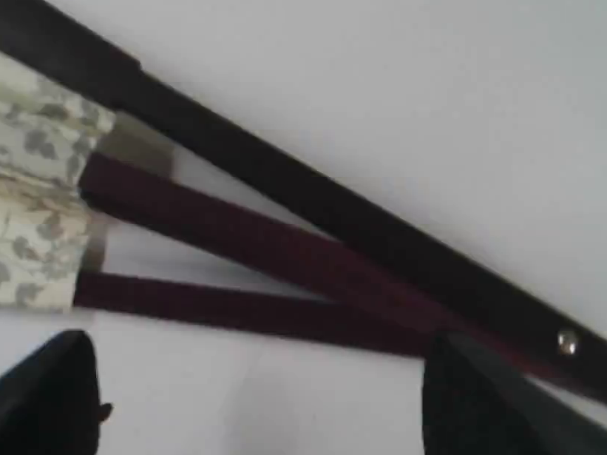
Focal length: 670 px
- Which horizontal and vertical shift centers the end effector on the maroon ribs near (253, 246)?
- left 0.1 inches, up 0.4 inches
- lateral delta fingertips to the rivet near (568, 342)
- right 2.7 inches
